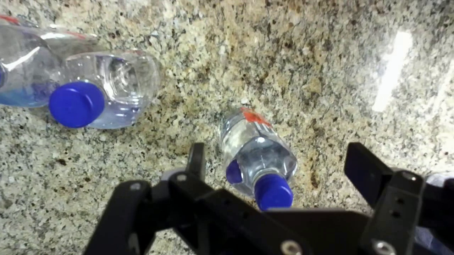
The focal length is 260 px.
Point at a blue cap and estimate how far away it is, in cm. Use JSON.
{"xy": [76, 100], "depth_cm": 17.1}
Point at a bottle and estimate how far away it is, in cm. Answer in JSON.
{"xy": [260, 164], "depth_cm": 23.6}
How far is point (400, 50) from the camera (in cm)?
36.7
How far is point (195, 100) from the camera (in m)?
0.362
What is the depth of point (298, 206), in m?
0.432
